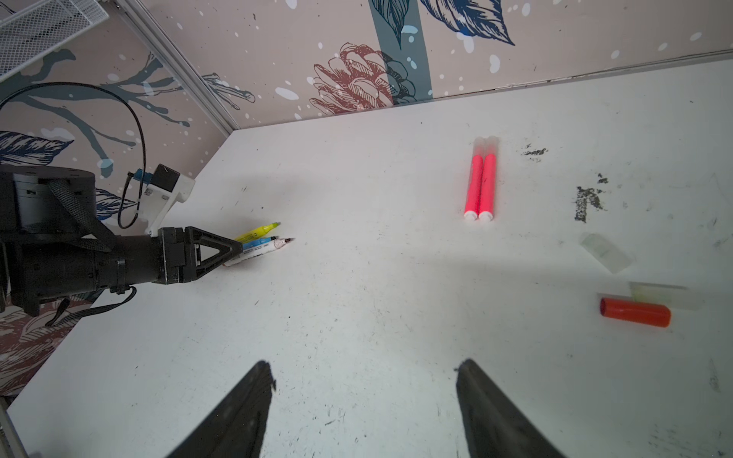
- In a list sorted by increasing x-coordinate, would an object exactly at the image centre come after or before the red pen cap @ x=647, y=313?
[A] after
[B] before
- [B]
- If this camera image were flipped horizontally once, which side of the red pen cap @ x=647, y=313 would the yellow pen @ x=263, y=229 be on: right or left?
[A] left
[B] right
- [B]
